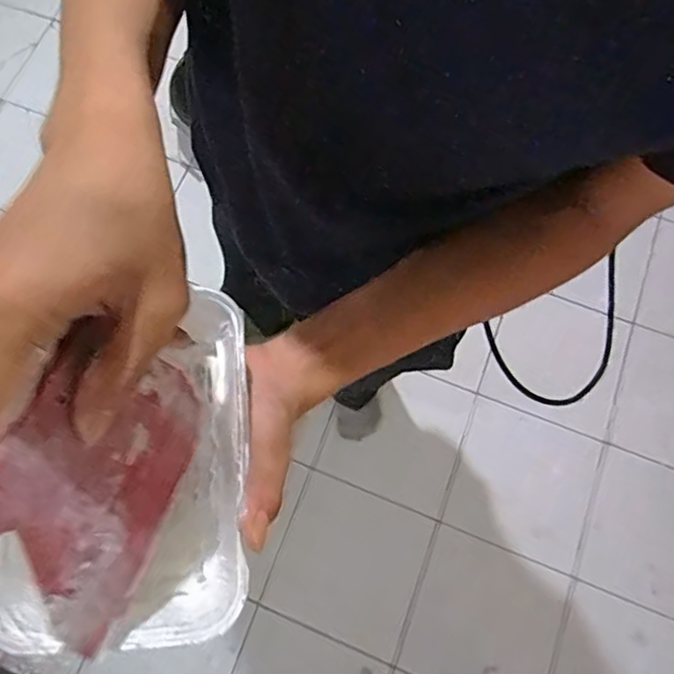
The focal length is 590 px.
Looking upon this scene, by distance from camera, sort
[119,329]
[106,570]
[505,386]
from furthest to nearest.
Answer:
[505,386] > [106,570] > [119,329]

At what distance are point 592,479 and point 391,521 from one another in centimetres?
48.7

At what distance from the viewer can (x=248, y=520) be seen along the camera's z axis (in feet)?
0.885

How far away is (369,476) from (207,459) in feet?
3.528

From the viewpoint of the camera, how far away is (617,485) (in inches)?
56.12

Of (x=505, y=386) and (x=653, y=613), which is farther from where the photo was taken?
(x=505, y=386)

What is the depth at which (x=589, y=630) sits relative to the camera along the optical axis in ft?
4.267

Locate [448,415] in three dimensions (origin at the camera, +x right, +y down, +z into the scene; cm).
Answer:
(26.2, 18.3, 142.7)

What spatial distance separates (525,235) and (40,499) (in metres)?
0.308

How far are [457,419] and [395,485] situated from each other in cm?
21.4

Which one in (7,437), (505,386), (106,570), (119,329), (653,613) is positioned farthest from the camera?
(505,386)

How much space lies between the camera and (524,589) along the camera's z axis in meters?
1.352

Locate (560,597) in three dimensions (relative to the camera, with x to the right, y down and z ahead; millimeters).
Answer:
(476, 551, 1330)

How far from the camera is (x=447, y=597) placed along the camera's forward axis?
4.383 ft

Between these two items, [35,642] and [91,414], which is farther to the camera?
[35,642]

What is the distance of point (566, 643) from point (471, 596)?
201mm

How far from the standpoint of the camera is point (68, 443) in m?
0.226

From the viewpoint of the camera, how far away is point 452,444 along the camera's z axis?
55.65 inches

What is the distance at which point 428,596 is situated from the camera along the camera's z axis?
132.9cm

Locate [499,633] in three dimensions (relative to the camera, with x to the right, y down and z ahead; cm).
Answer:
(33.9, 62.0, 130.9)

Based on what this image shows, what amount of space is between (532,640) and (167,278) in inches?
52.84

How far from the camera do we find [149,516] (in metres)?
0.279

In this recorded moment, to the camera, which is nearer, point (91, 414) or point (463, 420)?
point (91, 414)
